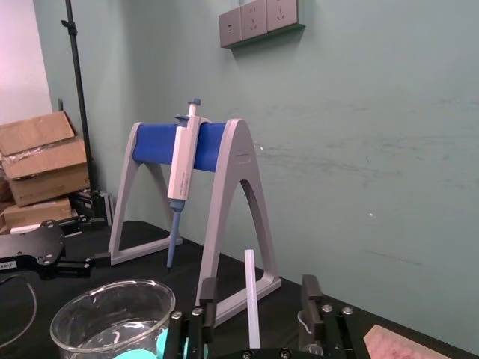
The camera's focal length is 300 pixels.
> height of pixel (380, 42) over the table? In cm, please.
41.5 centimetres
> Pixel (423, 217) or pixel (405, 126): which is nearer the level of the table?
pixel (423, 217)
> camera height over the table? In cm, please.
26.8 centimetres
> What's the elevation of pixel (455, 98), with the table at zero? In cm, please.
29.9 centimetres
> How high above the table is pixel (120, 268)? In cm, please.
0.0 centimetres
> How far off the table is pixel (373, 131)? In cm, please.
24.0 centimetres
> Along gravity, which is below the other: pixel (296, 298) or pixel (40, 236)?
pixel (296, 298)
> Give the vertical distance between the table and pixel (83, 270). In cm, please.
10.1 centimetres
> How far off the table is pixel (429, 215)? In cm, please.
7.8 centimetres
